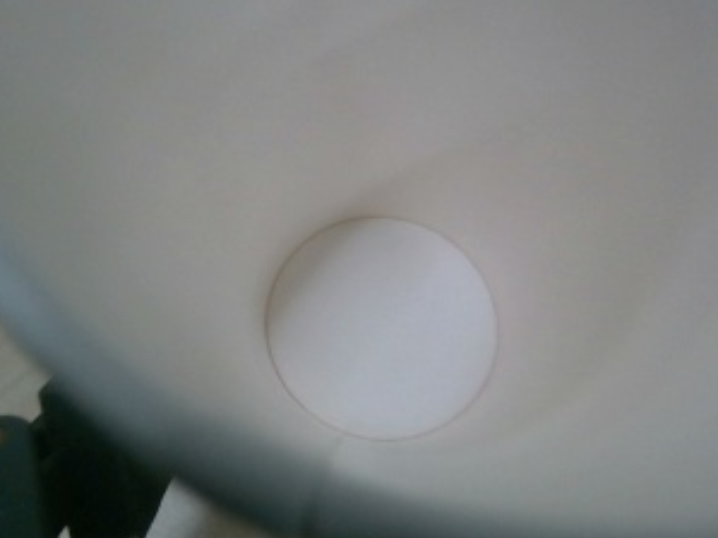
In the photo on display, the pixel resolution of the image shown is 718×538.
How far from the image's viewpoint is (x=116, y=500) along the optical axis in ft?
0.217

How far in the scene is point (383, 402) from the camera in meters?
0.119

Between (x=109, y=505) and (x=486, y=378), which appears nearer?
(x=109, y=505)

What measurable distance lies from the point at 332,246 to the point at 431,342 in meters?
0.036

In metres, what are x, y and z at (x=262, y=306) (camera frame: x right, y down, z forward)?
(-0.023, 0.009, 0.125)

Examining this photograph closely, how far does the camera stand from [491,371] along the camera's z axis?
0.123m

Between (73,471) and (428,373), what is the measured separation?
7.8 centimetres

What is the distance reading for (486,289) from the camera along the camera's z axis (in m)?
0.133

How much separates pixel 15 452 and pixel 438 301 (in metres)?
0.095

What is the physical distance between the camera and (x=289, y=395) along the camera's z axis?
0.389 feet

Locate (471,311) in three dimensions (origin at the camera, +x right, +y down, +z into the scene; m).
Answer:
(0.028, 0.011, 0.131)

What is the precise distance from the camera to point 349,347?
0.125m

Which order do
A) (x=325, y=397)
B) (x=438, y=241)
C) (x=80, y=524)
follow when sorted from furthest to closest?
(x=438, y=241) > (x=325, y=397) > (x=80, y=524)

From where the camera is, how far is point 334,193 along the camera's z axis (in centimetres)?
13.2

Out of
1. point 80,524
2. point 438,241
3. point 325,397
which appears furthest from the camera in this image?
point 438,241

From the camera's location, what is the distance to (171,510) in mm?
118

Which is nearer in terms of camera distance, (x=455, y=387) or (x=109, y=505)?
(x=109, y=505)

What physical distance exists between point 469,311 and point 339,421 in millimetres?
43

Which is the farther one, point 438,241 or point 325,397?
point 438,241

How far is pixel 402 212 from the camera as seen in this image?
5.50 inches

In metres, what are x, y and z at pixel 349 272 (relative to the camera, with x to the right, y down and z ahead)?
(-0.002, 0.001, 0.134)

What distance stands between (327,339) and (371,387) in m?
0.015
